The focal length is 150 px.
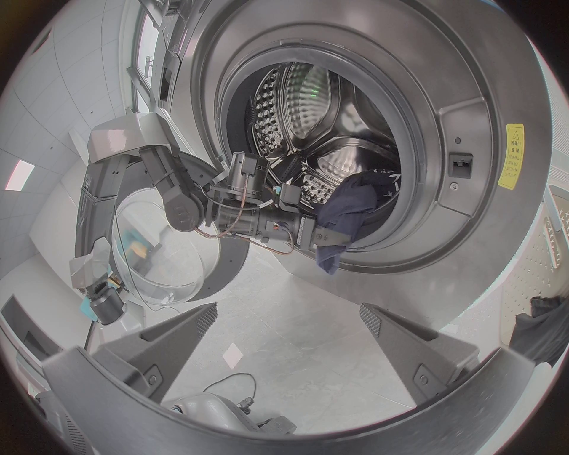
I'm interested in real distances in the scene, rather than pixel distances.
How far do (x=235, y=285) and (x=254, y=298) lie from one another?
170mm

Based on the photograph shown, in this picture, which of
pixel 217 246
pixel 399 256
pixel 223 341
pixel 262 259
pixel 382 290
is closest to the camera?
pixel 399 256

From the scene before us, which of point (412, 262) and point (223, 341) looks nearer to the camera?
point (412, 262)

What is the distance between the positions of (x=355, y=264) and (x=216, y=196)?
0.278 metres

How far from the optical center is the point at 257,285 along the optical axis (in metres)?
0.715

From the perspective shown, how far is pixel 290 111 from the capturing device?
1.425ft

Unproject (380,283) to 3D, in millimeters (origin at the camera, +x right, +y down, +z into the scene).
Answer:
(192, 115, 270)

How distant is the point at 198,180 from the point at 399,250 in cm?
39.1

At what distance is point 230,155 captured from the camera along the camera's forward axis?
0.271m

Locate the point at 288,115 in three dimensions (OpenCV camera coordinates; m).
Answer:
(0.013, -0.374, 0.451)

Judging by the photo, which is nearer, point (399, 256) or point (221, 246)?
point (399, 256)

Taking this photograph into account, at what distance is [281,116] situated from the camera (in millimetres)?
457

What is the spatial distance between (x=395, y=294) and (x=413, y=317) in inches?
5.50

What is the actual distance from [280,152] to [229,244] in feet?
1.194

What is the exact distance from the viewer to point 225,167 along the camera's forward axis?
12.60 inches

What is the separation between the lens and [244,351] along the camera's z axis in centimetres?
48.6

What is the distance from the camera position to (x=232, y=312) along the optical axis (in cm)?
65.4

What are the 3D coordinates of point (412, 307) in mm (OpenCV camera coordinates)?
(282, 179, 255)

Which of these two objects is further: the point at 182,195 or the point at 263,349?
the point at 263,349

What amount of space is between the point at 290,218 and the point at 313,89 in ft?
1.287

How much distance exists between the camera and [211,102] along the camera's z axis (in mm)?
191

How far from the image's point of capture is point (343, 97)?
29.2cm

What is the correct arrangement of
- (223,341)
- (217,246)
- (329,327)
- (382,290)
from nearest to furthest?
(382,290), (217,246), (329,327), (223,341)
